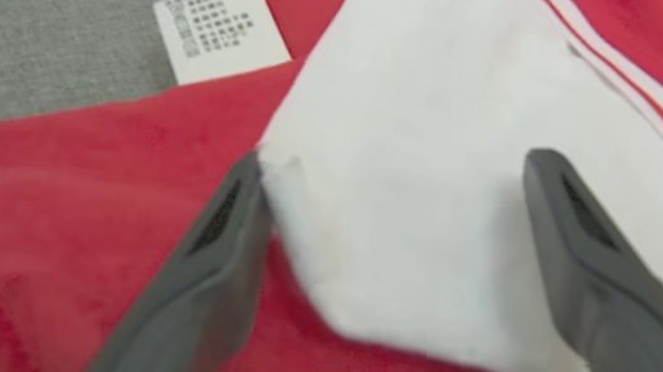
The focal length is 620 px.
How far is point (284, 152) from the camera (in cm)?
11.1
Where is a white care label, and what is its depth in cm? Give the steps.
Position in the image: (215, 21)
Opposite edges: (166, 49), (271, 14)
Apparent size = √((271 - 166)² + (49 - 14)²) = 111 px
Real size ≈ 2.6 cm
Distance from the camera = focal length × real size / apparent size = 620 × 2.6 / 111 = 14.5 cm
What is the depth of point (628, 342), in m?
0.07
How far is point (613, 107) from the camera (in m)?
0.15
